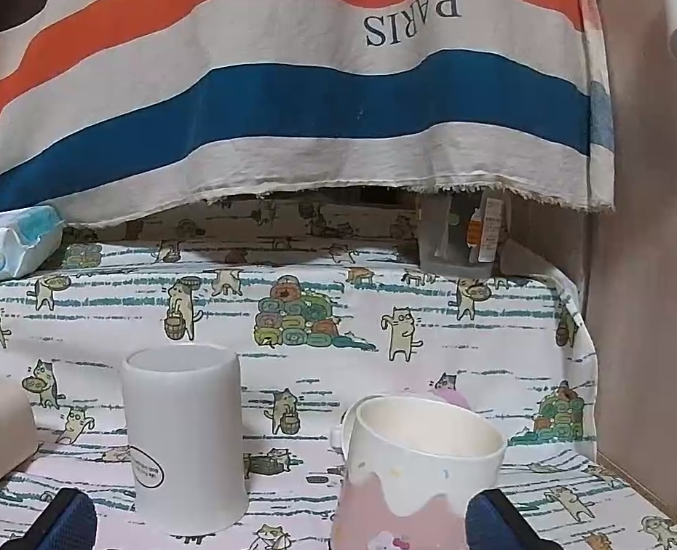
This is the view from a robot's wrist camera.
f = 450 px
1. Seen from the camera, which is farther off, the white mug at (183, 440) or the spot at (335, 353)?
the spot at (335, 353)
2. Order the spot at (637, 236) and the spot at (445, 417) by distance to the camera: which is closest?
the spot at (445, 417)
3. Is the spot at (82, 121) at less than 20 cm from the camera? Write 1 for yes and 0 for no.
0
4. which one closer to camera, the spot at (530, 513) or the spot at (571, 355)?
the spot at (530, 513)
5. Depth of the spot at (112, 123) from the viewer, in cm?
38.5 cm
